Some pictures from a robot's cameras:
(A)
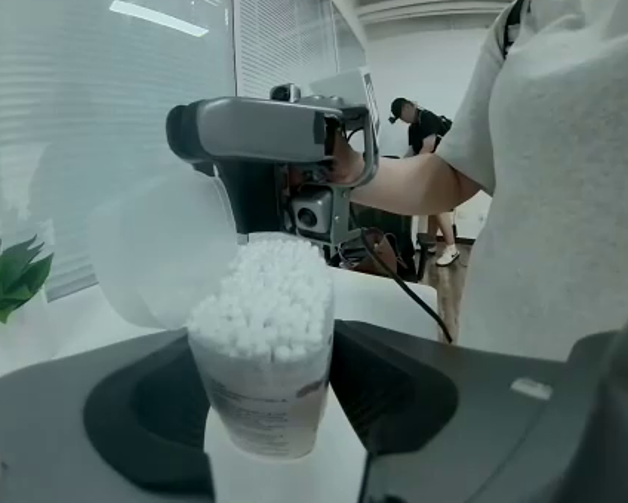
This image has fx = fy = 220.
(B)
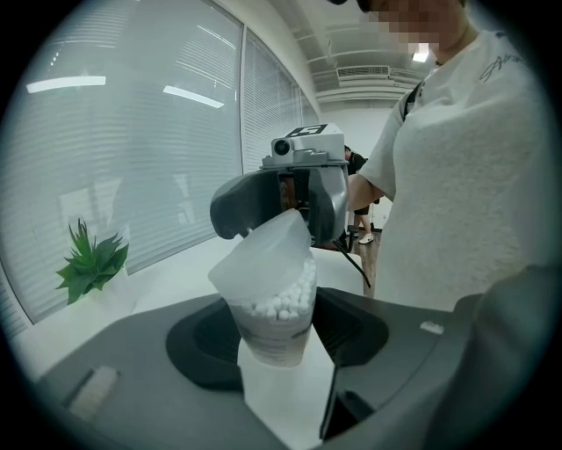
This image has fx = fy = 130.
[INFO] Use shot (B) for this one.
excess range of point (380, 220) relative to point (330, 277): 206.2 cm
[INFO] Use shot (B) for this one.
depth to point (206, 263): 37.1 cm
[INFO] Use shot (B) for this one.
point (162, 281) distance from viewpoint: 27.0 cm
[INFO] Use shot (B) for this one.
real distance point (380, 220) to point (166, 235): 316.8 cm
